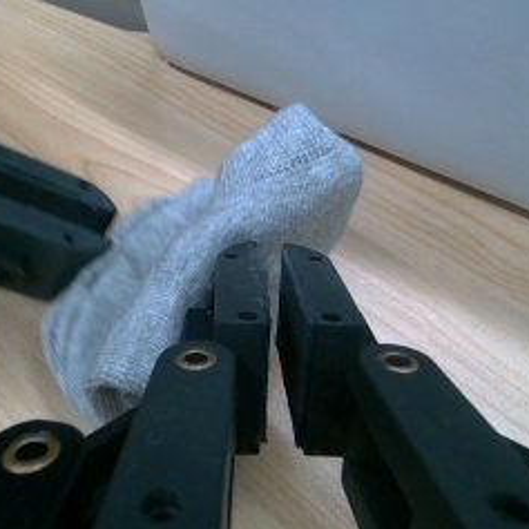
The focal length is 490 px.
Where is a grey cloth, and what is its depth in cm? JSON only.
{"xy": [280, 195], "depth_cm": 9.5}
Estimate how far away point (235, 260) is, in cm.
9.0
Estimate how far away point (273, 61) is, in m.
0.178
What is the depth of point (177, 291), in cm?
9.0
